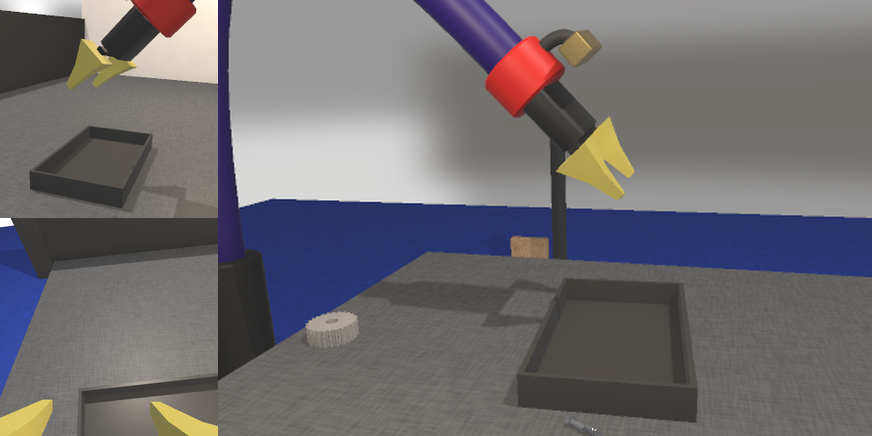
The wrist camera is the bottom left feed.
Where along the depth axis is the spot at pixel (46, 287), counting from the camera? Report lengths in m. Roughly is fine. 0.48 metres
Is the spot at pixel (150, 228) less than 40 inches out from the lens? yes
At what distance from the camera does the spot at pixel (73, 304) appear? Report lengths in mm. 422 millimetres
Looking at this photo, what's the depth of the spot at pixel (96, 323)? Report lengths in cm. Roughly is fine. 37 centimetres
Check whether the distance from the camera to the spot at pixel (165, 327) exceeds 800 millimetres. no
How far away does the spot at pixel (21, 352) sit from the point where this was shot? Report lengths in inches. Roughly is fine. 13 inches
